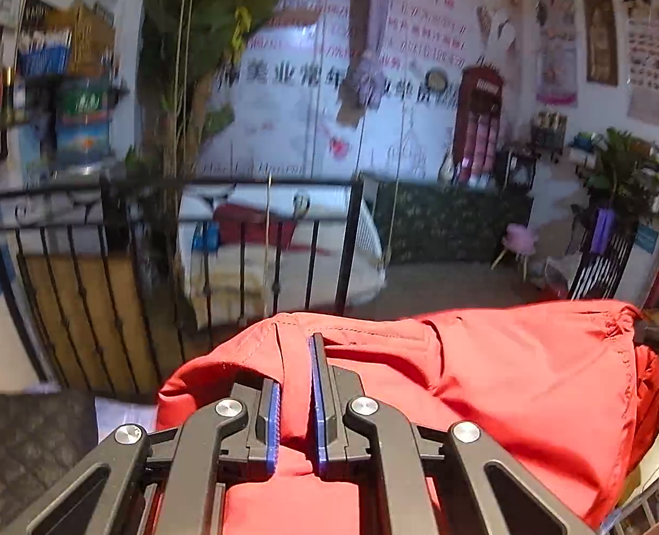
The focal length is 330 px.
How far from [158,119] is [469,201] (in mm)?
2627

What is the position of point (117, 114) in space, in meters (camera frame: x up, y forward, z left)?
(1.056, 1.750, 1.443)

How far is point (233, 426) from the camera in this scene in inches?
2.94

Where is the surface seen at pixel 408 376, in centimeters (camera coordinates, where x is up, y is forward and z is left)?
(-5.0, 14.4, -3.7)

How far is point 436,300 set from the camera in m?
2.27

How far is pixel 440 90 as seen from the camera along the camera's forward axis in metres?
2.35

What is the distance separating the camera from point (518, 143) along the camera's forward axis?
2.65m

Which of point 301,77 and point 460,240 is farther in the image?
point 460,240

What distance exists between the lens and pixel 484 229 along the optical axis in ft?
9.55

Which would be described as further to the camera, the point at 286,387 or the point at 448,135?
the point at 448,135

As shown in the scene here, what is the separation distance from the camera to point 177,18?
5.272ft

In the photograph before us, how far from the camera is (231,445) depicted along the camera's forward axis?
71 millimetres

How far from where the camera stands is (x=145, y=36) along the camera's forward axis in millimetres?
1630

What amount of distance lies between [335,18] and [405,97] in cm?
83.5

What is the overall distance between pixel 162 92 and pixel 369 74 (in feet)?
5.04

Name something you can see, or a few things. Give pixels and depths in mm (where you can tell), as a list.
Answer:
- large red padded jacket (503, 379)
- black quilted cushion (28, 443)
- black iron bed rail (136, 271): 935 mm

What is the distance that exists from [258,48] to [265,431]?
2532 millimetres

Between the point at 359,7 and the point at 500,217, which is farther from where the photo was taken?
the point at 500,217
